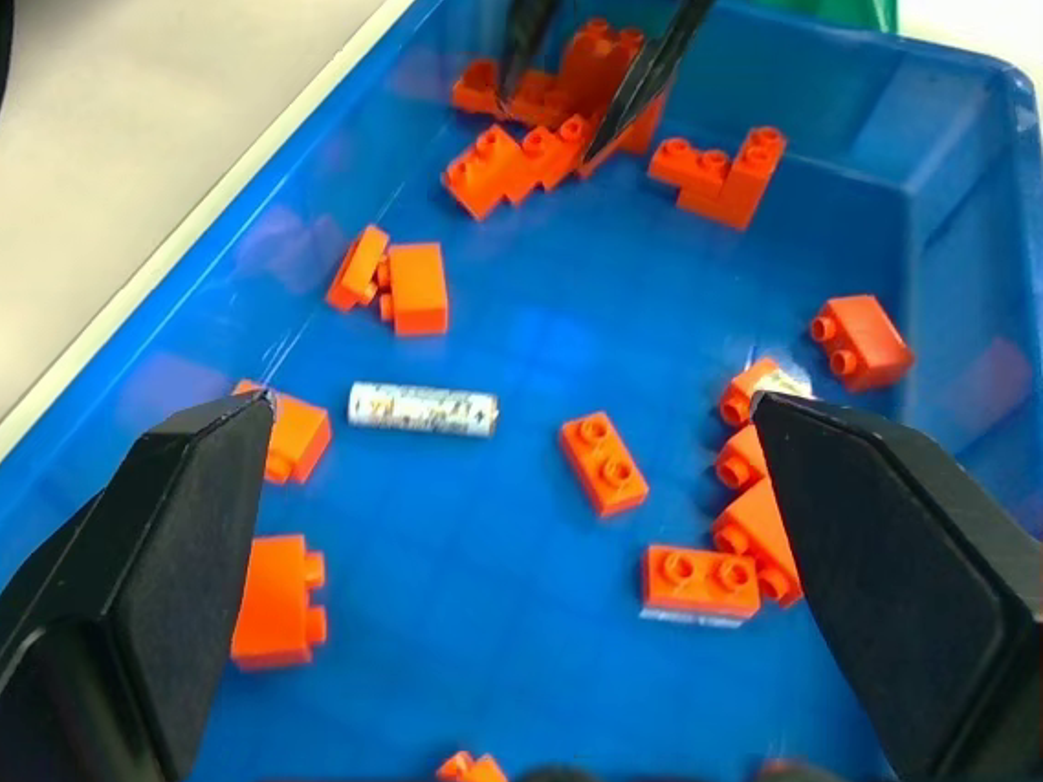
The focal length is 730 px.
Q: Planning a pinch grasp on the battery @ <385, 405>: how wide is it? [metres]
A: 0.013 metres
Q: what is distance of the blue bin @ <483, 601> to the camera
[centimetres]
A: 19.7 centimetres
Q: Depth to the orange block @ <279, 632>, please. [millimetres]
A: 176 millimetres
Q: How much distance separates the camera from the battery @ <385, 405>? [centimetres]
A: 21.8 centimetres
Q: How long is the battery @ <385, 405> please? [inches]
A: 1.8 inches
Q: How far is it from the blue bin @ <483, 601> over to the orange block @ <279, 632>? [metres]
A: 0.054 metres
